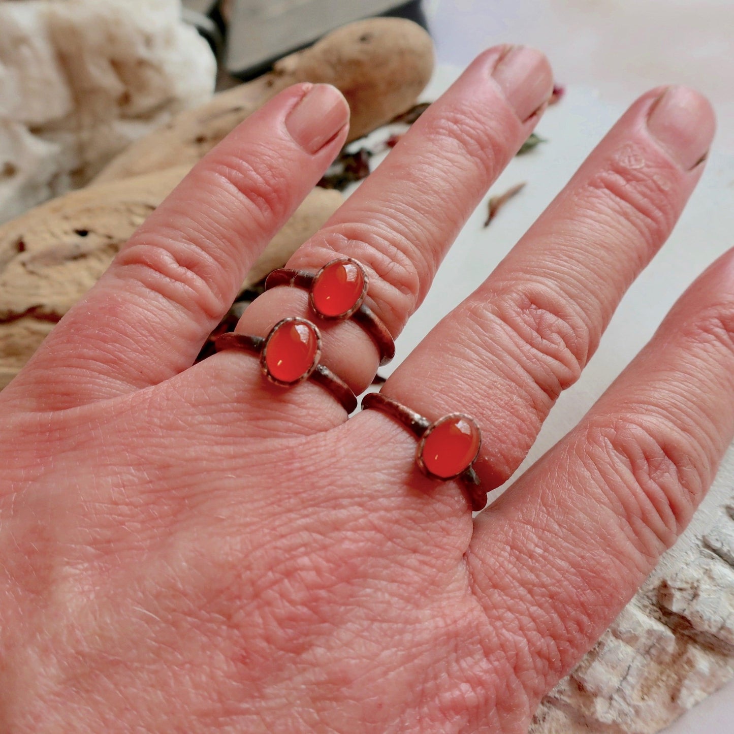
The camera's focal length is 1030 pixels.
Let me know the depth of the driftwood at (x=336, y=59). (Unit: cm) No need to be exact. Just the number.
20

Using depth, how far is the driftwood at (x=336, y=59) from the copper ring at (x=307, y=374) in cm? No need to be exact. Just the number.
10

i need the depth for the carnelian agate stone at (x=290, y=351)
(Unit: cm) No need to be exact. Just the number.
12

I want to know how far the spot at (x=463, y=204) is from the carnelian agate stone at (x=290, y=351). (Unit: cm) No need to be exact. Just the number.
4

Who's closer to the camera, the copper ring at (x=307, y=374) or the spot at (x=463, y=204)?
copper ring at (x=307, y=374)

